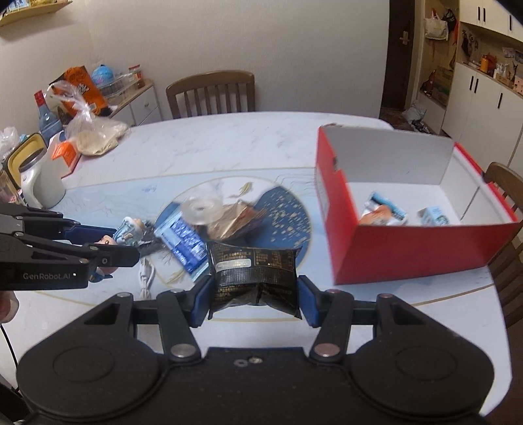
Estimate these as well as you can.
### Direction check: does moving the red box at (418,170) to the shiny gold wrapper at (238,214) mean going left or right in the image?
left

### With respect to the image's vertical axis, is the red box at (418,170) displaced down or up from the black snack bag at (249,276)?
up

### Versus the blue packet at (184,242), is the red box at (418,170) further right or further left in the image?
right

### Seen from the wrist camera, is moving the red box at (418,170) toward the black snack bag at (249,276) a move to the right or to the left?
left

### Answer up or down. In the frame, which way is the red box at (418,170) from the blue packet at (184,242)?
up

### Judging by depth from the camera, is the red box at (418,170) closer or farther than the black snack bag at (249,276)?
farther

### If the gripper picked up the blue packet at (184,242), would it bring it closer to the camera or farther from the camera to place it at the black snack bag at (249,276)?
closer

